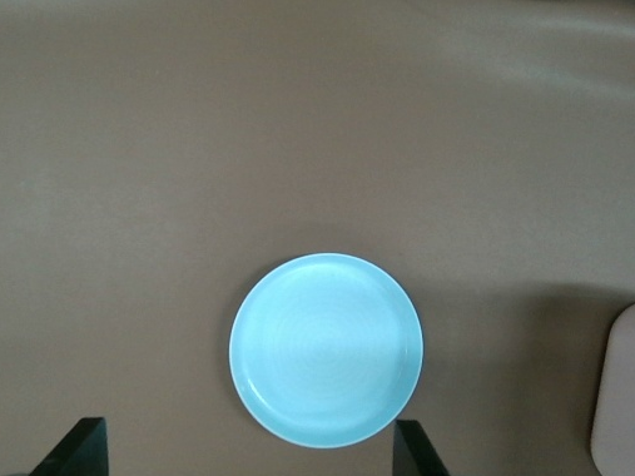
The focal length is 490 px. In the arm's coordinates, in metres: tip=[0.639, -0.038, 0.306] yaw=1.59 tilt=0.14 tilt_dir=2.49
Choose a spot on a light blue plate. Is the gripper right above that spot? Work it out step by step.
Light blue plate: pixel (325, 345)
Spot straight below the gripper: (242, 336)
Error right in the image ≈ 0.081 m
Error up in the image ≈ -0.012 m
Image right, in the arm's axes = (cos(yaw), sin(yaw)) = (cos(1.59), sin(1.59)) = (-0.019, 1.000)
Image up, in the arm's axes = (-sin(yaw), cos(yaw)) = (-1.000, -0.019)
Move = error right * image right + error up * image up = 0.081 * (-0.019, 1.000) + (-0.012) * (-1.000, -0.019) = (0.010, 0.081) m
New position = tip + move = (0.639, -0.038) + (0.010, 0.081) = (0.649, 0.043) m
Distance to move = sqrt(0.010^2 + 0.081^2) = 0.082 m
Lined up (within 0.02 m)? 0.082 >= 0.02, so no
